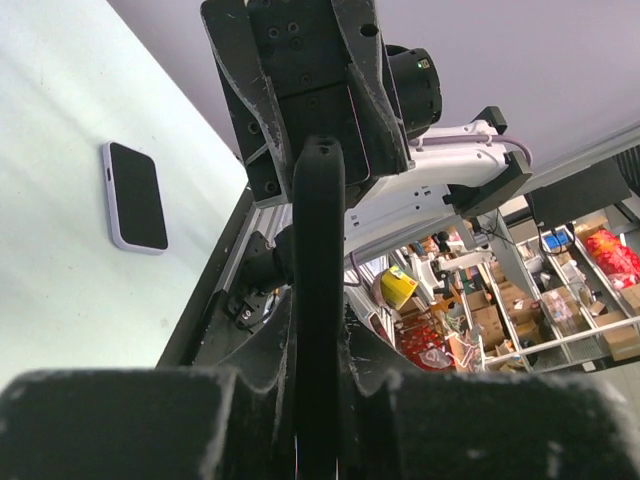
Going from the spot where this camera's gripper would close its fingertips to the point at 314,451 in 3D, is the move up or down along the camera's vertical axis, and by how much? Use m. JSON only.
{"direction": "down", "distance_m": 0.030}

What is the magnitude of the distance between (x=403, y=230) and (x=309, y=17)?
82.3 cm

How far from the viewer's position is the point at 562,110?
2.543 feet

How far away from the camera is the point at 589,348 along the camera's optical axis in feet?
13.315

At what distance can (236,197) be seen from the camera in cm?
73.6

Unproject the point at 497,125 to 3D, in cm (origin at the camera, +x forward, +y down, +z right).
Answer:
(43.5, -13.2, 19.5)

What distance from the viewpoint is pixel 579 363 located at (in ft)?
13.412

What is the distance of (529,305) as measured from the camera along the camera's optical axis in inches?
171.21

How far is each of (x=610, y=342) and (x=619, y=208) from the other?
2.350m

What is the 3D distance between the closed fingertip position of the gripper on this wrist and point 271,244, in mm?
612

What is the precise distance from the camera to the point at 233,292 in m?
0.588

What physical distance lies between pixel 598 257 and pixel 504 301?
1078 mm

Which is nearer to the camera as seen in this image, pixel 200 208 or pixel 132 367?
pixel 132 367

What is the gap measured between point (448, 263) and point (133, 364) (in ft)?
4.579

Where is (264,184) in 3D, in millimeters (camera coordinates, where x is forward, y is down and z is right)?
(191, -29, -29)

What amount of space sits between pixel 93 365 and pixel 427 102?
15.14 inches

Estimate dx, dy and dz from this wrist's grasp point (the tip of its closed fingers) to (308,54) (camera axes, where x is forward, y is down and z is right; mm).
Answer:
(42, -110, -6)

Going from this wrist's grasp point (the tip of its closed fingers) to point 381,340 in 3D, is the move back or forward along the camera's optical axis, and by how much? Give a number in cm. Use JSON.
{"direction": "back", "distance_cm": 6.0}

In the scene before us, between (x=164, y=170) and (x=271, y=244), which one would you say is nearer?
(x=164, y=170)

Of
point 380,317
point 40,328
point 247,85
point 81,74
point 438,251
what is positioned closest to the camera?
point 247,85

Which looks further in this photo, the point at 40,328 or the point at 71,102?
the point at 71,102

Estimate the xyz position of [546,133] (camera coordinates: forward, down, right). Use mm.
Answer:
(806, -228, 464)

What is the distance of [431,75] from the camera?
0.266 metres

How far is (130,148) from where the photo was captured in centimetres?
53.0

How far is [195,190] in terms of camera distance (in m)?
0.633

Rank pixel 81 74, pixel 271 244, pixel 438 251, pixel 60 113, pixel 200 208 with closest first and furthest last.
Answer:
1. pixel 60 113
2. pixel 81 74
3. pixel 200 208
4. pixel 271 244
5. pixel 438 251

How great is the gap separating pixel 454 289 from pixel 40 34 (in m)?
4.203
